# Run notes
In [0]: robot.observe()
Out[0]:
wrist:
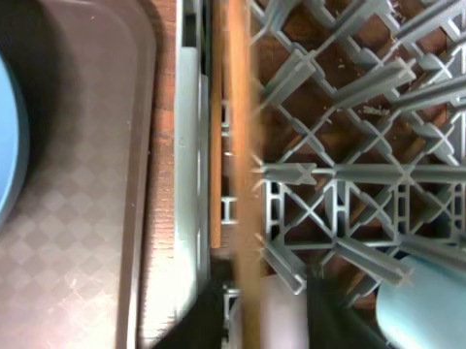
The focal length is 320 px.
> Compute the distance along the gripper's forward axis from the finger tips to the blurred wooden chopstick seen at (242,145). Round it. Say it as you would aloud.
Six centimetres
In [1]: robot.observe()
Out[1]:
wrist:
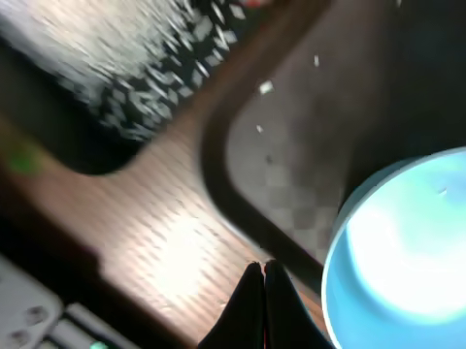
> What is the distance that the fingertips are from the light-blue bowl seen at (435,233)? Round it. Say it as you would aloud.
Twelve centimetres
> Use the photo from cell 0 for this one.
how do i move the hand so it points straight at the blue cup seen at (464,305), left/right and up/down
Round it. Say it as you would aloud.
Right: eleven centimetres, then down: seven centimetres
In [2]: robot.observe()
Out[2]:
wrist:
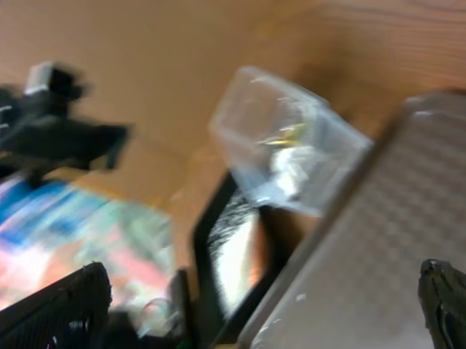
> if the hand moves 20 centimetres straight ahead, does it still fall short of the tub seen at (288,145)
Yes
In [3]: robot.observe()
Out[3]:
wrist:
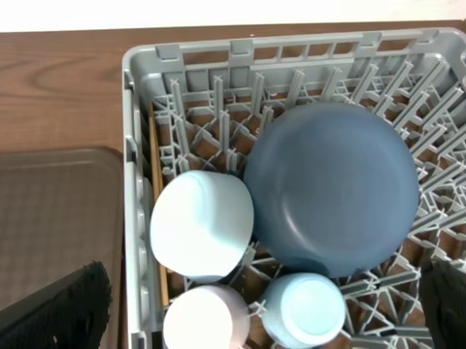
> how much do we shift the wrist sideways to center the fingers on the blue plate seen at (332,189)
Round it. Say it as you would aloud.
Right: seven centimetres
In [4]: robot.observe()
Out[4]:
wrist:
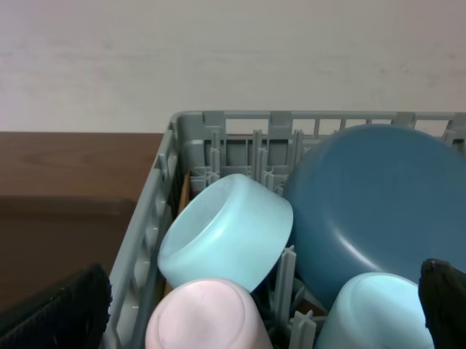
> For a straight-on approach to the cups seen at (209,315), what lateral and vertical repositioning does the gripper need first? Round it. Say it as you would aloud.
Left: two centimetres, then down: six centimetres
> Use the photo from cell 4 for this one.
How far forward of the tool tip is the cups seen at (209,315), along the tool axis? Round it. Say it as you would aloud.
Four centimetres
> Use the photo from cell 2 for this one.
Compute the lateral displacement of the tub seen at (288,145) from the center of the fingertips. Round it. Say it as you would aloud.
Right: four centimetres
